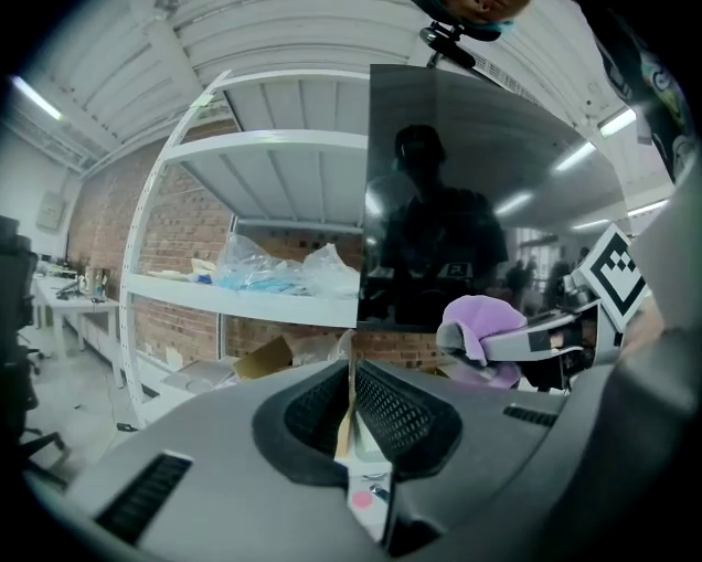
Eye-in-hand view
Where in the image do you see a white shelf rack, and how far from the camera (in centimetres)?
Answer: (254, 298), 31.1 cm
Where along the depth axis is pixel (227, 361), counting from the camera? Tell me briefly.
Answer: 73.6 cm.
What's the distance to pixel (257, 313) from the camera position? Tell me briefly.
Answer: 30.7 cm.
